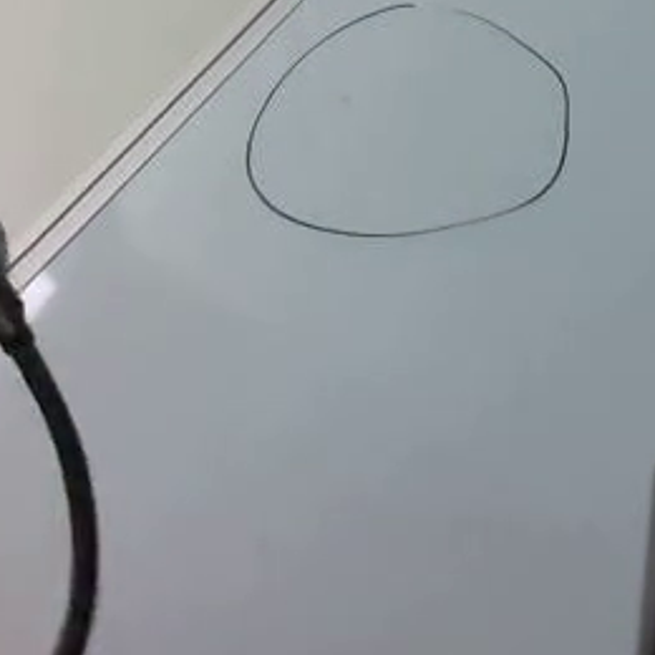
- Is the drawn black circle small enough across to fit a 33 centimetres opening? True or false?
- true
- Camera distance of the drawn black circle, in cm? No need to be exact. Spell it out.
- sixty-four centimetres
